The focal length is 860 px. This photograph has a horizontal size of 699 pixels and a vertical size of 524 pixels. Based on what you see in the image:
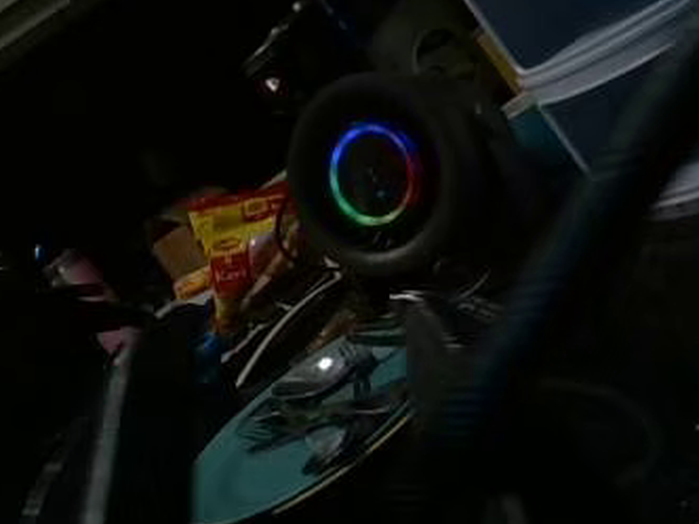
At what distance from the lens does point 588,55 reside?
0.49 m

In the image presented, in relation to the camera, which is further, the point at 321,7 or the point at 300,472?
the point at 321,7

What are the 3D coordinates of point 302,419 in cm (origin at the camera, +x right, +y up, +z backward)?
(-3.2, -9.9, -54.7)

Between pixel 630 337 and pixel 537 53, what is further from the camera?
pixel 537 53

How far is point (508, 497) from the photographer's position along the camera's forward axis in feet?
0.29

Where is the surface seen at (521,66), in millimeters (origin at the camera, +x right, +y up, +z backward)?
(108, 126, -556)

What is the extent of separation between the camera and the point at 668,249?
501 millimetres

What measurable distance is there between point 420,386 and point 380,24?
0.73 metres

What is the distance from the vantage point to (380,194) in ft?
2.00

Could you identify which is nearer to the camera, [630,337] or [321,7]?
[630,337]

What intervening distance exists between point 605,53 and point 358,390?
24.4 cm

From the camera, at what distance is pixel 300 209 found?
646 millimetres

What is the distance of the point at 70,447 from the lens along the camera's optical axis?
81mm

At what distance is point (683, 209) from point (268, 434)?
11.18 inches

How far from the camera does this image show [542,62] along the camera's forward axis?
0.55 meters

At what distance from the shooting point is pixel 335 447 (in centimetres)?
47.3

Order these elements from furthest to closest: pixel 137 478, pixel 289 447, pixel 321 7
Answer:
1. pixel 321 7
2. pixel 289 447
3. pixel 137 478

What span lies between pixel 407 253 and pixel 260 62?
31.4 centimetres

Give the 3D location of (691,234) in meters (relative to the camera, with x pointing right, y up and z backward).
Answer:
(0.187, 0.016, -0.498)

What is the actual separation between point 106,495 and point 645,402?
0.34 m

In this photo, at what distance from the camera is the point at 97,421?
0.274 ft

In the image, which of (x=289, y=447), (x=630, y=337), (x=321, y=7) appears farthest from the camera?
(x=321, y=7)

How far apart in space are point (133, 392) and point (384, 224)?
0.52m
